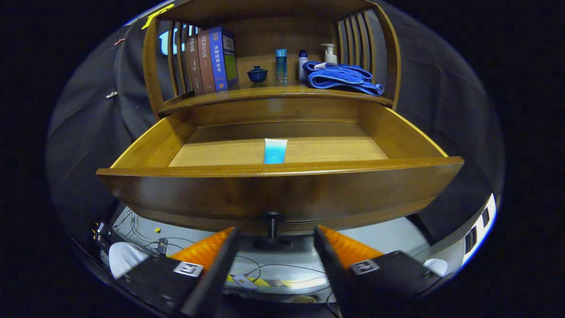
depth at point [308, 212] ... 139 millimeters
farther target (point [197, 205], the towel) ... the towel
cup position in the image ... [257, 74]
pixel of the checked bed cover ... checked bed cover not visible
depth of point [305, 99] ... 389 millimeters
